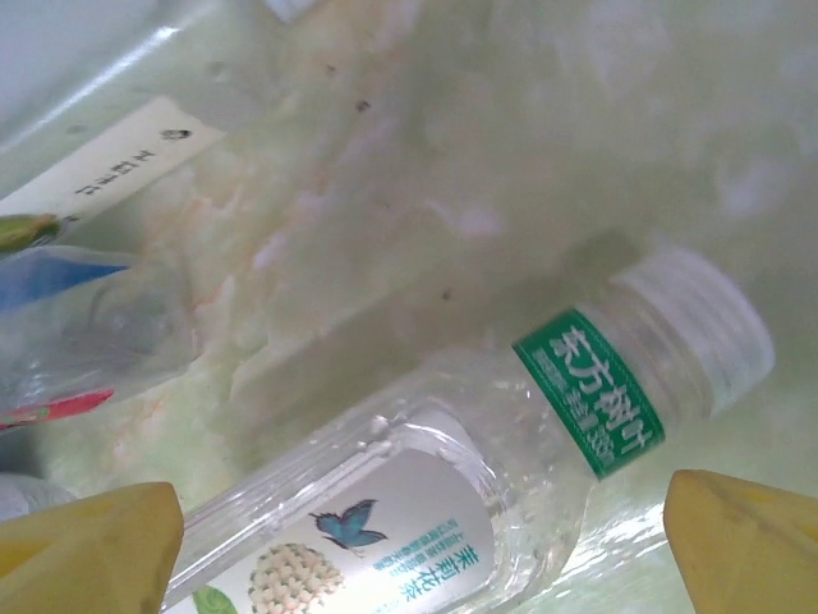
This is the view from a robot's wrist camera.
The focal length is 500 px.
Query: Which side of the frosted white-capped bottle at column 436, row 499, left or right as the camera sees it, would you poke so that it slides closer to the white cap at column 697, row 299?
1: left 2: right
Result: 1: left
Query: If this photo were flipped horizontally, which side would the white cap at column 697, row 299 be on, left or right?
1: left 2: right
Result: 1: left
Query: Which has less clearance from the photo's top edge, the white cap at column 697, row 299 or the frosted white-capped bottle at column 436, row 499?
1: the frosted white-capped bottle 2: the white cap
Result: 2: the white cap
